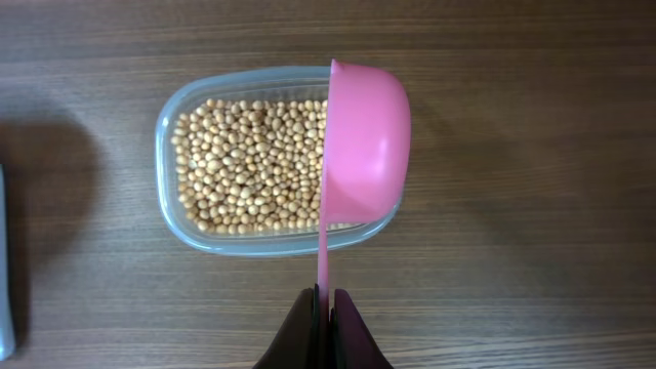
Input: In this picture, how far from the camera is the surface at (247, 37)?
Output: 29.3 cm, roughly.
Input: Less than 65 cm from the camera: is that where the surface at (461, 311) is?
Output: Yes.
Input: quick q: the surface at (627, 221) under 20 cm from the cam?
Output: No.
